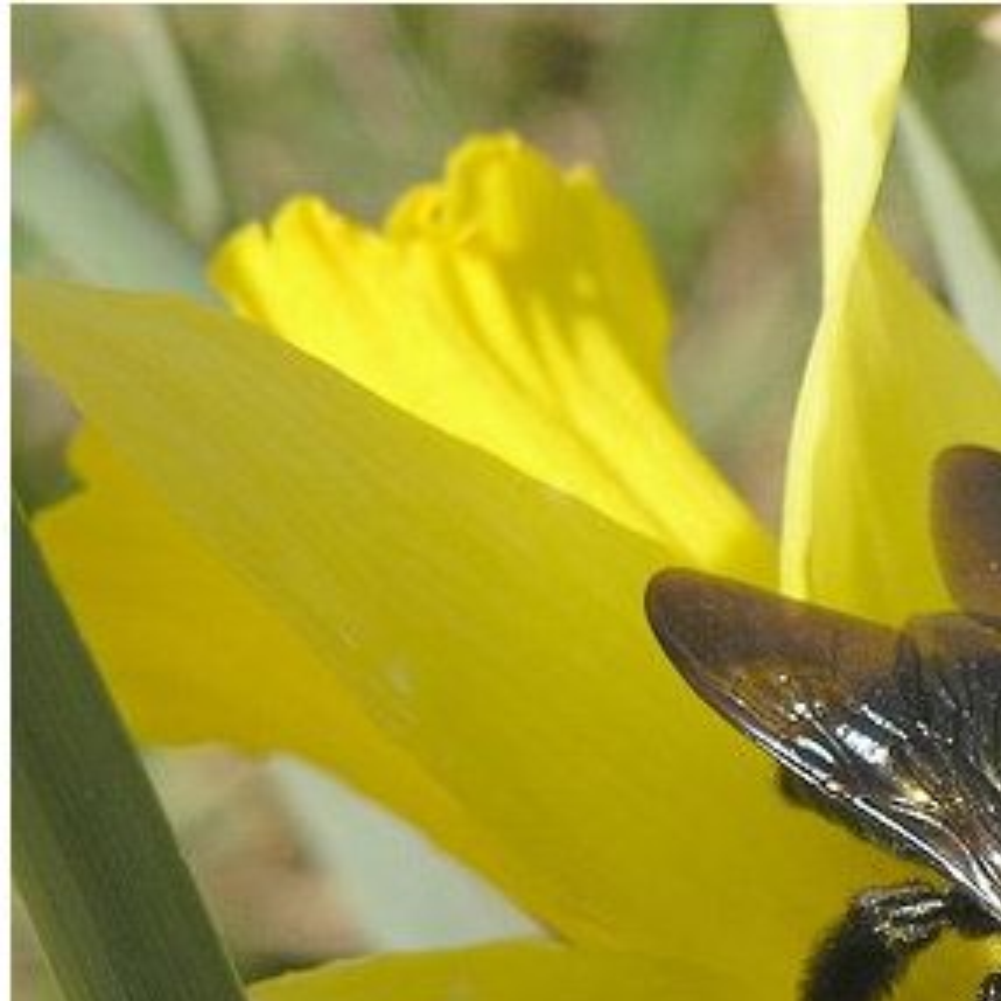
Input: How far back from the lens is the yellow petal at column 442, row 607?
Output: 117mm
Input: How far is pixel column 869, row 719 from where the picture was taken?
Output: 122mm
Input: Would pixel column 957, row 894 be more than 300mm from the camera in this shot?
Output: no
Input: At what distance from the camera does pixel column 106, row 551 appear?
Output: 128mm
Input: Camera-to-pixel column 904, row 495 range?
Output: 125mm
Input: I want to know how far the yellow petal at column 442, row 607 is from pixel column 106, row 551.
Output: 15mm
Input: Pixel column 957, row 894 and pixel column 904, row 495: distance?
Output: 11mm
